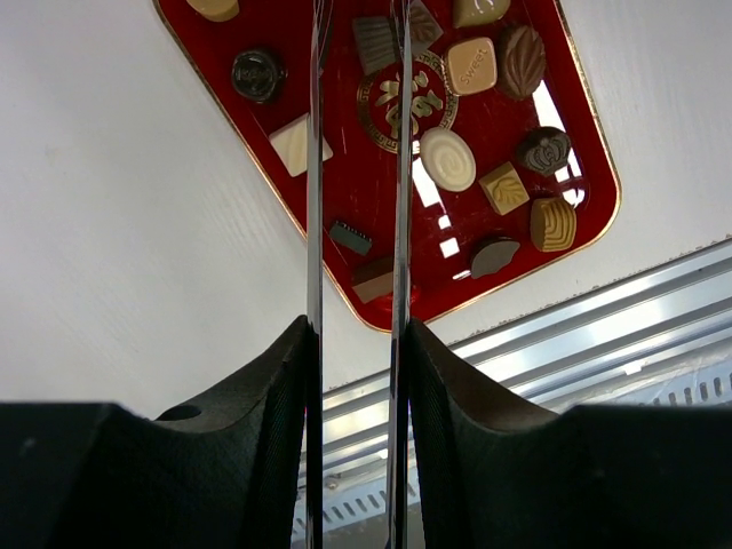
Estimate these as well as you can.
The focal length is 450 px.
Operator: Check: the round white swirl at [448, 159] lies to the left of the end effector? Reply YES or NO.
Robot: NO
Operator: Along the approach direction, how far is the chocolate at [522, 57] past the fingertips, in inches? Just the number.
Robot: 5.6
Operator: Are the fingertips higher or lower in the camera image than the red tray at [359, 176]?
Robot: lower
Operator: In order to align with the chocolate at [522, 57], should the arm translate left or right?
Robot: right
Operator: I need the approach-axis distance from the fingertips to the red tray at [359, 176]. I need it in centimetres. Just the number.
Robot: 12.8
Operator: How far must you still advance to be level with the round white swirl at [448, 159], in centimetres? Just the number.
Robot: 12.2
